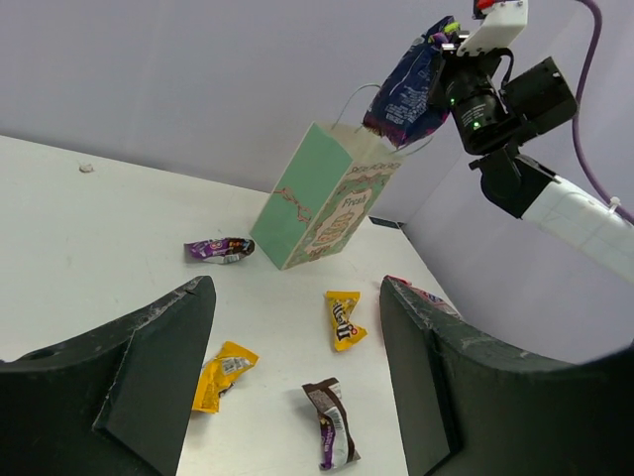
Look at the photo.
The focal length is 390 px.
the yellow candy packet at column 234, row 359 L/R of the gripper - left
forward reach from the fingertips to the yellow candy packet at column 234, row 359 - 13.2 cm
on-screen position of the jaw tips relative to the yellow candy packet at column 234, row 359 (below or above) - above
